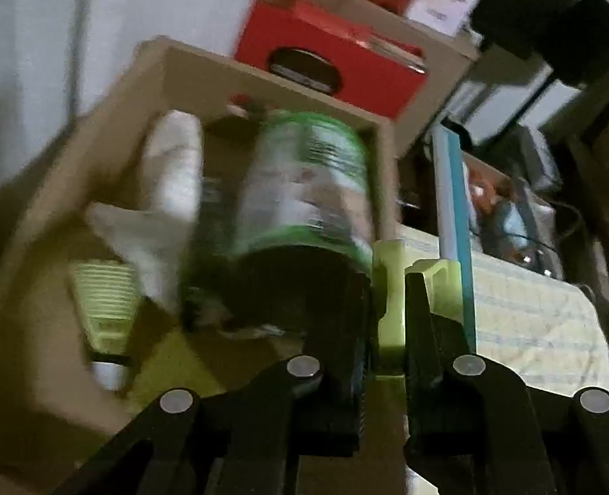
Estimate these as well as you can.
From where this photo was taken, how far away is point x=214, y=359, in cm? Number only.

27.5

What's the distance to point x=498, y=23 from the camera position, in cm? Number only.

63.2

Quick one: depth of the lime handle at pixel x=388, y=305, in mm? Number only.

108

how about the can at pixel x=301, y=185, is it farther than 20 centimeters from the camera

yep

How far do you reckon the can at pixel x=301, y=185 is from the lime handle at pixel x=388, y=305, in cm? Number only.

17.1

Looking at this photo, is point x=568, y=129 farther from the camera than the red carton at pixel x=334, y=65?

yep

